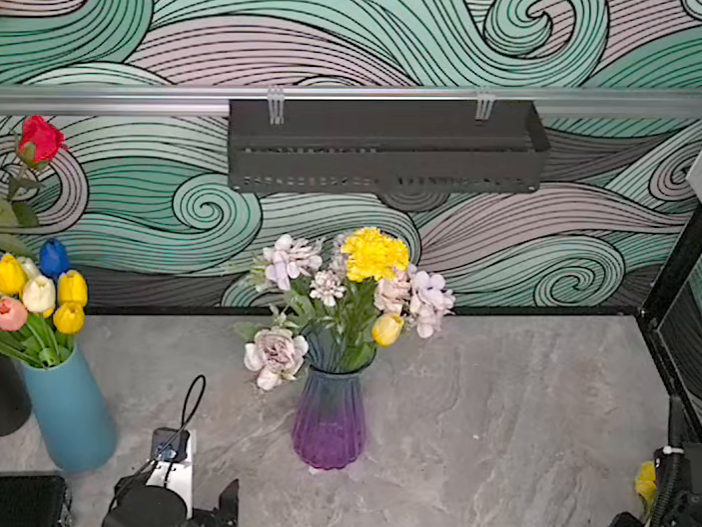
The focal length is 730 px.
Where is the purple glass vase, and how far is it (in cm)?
(327, 438), 99.1 cm
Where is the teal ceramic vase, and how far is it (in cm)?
(76, 418), 95.1 cm
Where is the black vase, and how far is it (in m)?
(1, 402), 1.044 m
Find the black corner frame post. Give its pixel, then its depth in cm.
(669, 281), 121.4 cm
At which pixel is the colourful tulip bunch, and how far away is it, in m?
(35, 305), 0.772 m
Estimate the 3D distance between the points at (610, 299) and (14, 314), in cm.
100.2
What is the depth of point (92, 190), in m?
1.111
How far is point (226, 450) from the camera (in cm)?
106.0
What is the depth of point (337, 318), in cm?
86.6
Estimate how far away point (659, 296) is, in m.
1.231
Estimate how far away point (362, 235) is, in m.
0.798
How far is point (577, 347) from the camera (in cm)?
119.3
